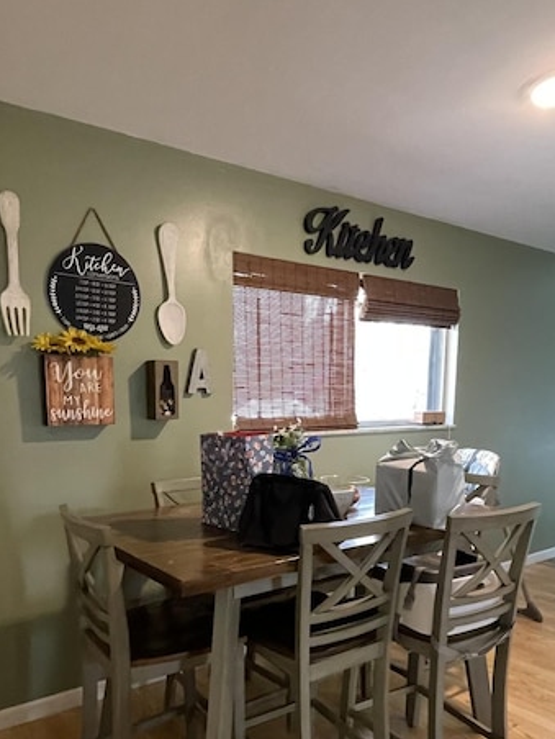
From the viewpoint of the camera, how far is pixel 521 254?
14.6 ft

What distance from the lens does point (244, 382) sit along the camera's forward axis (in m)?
2.93

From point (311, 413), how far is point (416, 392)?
3.30 ft

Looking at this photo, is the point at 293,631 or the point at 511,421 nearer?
the point at 293,631

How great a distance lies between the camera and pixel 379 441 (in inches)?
138

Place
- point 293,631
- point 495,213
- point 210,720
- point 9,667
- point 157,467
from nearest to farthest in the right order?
point 210,720, point 293,631, point 9,667, point 157,467, point 495,213

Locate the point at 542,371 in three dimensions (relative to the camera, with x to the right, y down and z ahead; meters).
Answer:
(2.01, 0.08, 4.60)

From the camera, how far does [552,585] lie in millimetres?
4008

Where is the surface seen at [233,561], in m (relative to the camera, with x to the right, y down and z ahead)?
(-0.12, 0.52, 1.46)

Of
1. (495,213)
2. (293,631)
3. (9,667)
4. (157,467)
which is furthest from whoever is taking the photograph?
(495,213)

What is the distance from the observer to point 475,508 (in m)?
1.99

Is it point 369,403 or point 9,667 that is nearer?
point 9,667

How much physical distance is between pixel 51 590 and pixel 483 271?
11.2ft

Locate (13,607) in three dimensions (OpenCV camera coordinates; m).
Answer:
(-1.07, 0.97, 2.11)

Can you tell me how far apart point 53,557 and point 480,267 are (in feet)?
10.8

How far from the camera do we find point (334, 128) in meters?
2.59

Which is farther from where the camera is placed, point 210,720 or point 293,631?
point 293,631

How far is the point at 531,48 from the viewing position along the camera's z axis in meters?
2.06

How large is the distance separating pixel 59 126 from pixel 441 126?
1.51 m

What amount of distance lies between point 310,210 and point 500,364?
6.33 ft

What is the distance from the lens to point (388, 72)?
2.19 m

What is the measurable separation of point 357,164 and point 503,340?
1948 mm

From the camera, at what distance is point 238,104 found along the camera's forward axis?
7.76 feet
